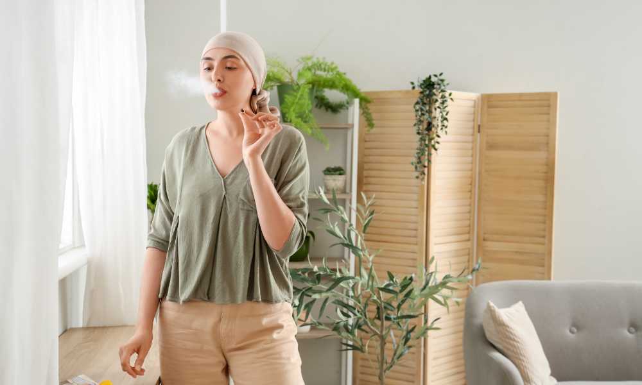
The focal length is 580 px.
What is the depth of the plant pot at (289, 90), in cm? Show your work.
Edges: (289, 84), (289, 122)
Actual size: about 24.2 cm
Size in pixels = 122 - 84 = 38 px
Depth = focal length * actual size / size in pixels = 580 * 24.2 / 38 = 369.4 cm
